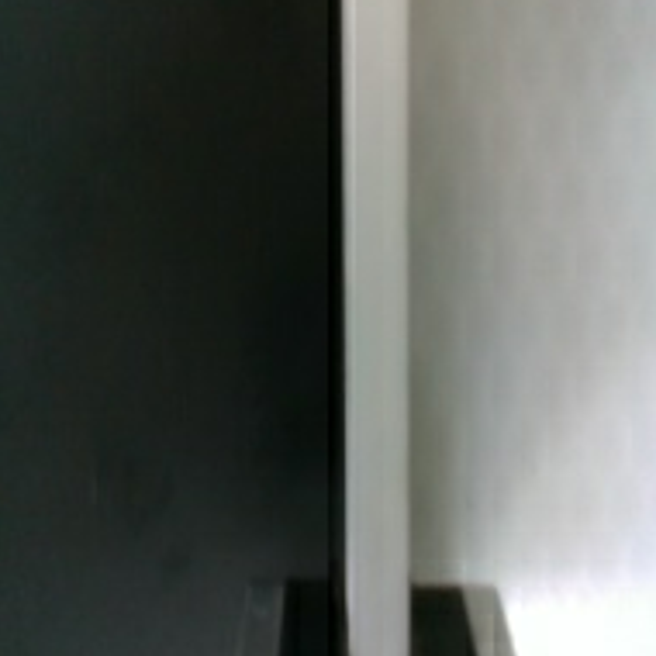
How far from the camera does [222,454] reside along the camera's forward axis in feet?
0.36

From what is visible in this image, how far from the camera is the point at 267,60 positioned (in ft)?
0.34

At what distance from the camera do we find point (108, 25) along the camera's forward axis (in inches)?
4.05

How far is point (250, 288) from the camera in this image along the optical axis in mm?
106

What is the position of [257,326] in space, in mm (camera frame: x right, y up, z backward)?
(-14, 0, -107)

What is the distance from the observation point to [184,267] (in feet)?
0.35

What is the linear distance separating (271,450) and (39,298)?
0.156 ft

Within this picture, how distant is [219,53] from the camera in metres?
0.10

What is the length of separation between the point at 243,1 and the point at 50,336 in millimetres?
52

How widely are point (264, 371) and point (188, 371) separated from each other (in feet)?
0.05

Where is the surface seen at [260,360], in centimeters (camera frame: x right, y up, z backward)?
(-1.3, -0.4, -10.7)

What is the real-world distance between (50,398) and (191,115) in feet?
0.14

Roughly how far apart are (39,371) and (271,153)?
0.169 feet

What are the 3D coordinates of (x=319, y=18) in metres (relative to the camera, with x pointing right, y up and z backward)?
(-0.002, 0.033, -0.102)

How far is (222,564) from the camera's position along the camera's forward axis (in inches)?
4.37

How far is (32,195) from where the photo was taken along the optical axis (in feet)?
0.35

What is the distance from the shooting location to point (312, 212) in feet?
0.34

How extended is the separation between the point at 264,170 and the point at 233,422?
0.03 metres
